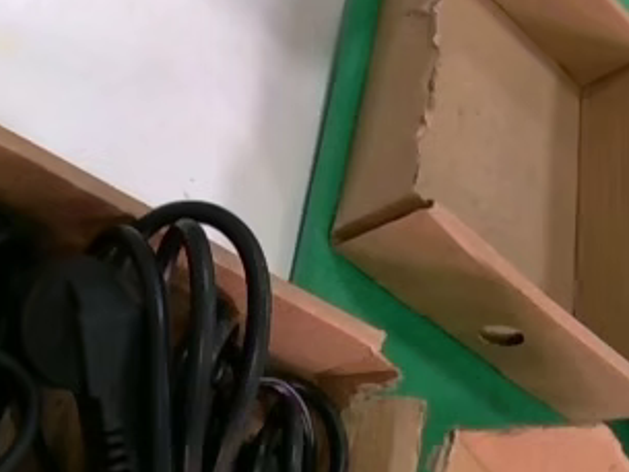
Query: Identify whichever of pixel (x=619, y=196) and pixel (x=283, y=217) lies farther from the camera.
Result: pixel (x=619, y=196)
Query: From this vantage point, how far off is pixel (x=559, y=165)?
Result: around 51.3 centimetres
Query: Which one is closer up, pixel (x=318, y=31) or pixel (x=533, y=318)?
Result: pixel (x=533, y=318)
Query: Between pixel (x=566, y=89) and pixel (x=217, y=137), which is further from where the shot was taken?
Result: pixel (x=566, y=89)
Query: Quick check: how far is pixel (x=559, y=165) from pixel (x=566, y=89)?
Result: around 6.8 centimetres
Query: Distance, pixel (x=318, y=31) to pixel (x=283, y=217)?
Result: around 12.0 centimetres
